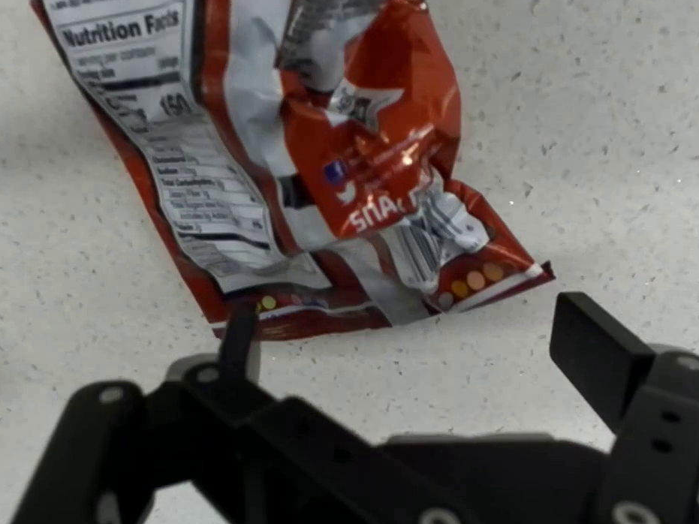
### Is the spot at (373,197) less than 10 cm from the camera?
no

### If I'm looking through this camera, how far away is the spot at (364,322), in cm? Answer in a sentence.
The spot at (364,322) has a depth from the camera of 19.5 cm.

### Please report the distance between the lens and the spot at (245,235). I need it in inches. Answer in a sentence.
The z-distance from the camera to the spot at (245,235) is 6.7 in.

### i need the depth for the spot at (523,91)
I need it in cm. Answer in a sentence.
The spot at (523,91) has a depth from the camera of 18.4 cm.

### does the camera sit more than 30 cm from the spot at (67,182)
no

